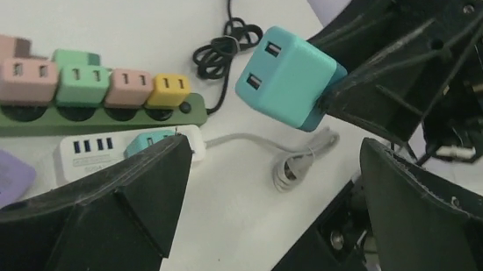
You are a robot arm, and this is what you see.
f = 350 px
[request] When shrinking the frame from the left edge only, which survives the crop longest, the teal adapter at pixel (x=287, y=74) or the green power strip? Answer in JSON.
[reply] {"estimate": "the teal adapter"}
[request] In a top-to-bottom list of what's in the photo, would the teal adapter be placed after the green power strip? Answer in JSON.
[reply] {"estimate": "no"}
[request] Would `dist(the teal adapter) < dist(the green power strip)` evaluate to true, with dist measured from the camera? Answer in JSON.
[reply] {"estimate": "yes"}
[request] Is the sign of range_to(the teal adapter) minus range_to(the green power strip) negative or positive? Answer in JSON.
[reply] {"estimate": "negative"}
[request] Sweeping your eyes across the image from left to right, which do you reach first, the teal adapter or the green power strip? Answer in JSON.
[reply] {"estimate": "the green power strip"}
